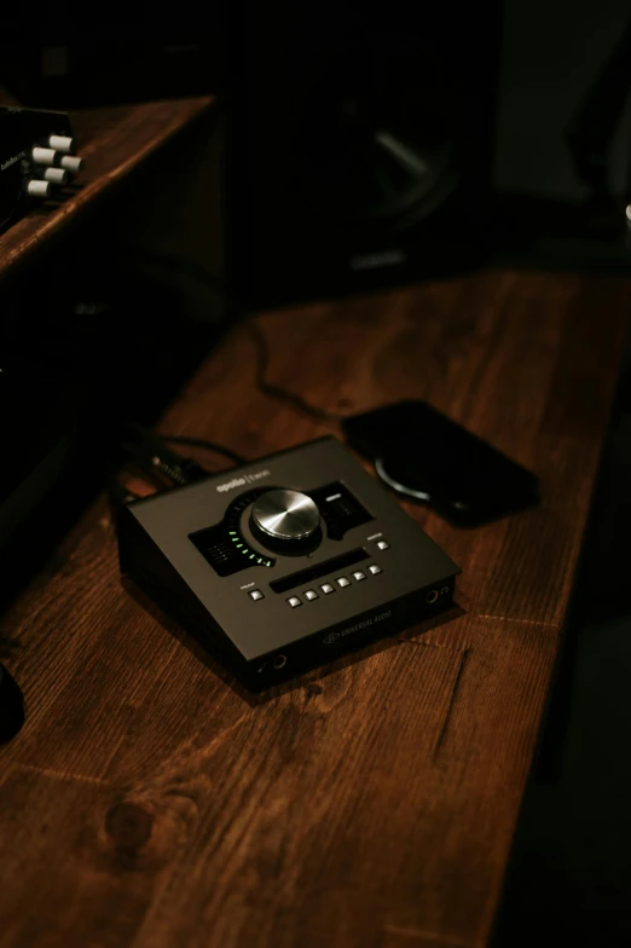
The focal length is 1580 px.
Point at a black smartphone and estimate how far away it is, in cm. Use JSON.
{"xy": [441, 462], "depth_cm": 102.0}
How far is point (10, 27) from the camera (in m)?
1.046
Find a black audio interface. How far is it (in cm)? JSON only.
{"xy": [285, 561], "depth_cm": 89.1}
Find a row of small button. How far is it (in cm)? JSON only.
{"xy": [331, 587], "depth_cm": 87.9}
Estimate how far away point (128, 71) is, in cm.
110.5
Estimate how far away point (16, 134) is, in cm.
92.2
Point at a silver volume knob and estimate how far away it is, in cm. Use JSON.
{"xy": [285, 515], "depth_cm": 90.9}
